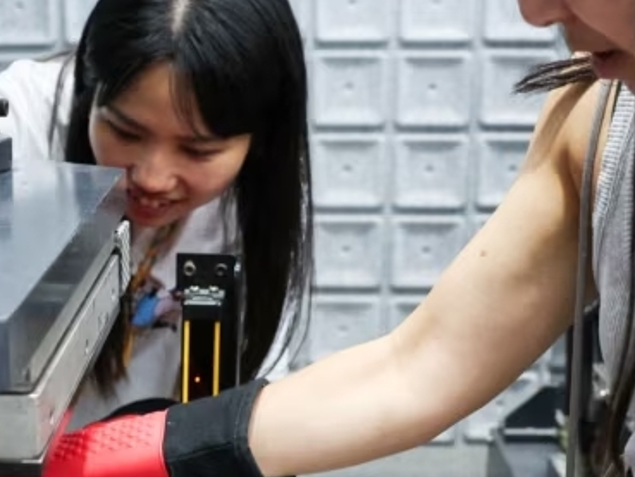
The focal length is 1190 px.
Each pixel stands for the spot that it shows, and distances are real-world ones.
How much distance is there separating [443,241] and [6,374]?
196cm

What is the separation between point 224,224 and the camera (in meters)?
1.42

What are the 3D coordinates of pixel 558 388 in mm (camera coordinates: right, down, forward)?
(421, 264, 2112)

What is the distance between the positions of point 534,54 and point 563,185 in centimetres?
148

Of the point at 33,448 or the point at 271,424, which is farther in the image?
the point at 271,424

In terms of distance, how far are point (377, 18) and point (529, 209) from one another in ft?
4.69

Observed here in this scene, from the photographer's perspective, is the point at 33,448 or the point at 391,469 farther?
the point at 391,469

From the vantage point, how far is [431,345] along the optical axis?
89cm

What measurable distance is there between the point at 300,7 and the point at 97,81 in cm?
100

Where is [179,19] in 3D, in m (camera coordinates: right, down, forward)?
(-0.15, -0.23, 1.26)

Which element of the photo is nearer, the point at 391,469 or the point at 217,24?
the point at 217,24

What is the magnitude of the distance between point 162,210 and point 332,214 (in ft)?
3.36

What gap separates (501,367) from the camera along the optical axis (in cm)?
89

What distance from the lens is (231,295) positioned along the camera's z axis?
1.03 metres

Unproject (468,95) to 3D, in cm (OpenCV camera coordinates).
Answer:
(28, -27, 229)

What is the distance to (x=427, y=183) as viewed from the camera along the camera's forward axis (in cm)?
232

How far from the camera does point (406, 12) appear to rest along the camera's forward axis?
225cm

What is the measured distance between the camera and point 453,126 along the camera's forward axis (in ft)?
7.53

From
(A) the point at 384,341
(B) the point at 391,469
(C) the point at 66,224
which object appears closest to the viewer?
(C) the point at 66,224

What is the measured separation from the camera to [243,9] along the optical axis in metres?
1.29

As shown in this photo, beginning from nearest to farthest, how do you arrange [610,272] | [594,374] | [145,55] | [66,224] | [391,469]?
1. [66,224]
2. [610,272]
3. [145,55]
4. [594,374]
5. [391,469]

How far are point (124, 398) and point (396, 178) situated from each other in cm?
102

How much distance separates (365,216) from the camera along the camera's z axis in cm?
233
